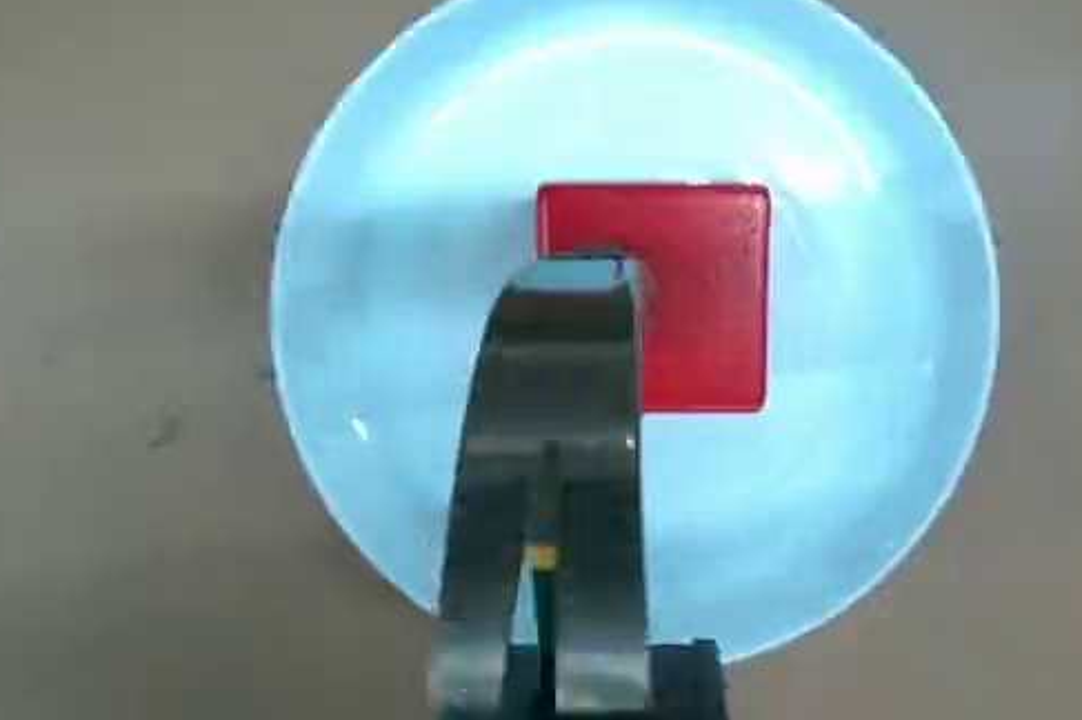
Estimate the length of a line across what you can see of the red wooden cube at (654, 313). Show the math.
Physical span: about 4.9 cm
Edges: (654, 183), (654, 412)
Span in the image = 412 - 183 = 229 px
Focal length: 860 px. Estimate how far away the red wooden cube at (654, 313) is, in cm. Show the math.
Depth = focal length * physical span / span in the image = 860 * 4.9 / 229 = 18.4 cm
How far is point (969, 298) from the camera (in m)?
0.226
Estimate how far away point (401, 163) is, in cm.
22.1
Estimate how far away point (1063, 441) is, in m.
0.248
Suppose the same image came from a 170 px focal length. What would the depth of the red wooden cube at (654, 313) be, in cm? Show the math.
Depth = focal length * physical span / span in the image = 170 * 4.9 / 229 = 3.6 cm
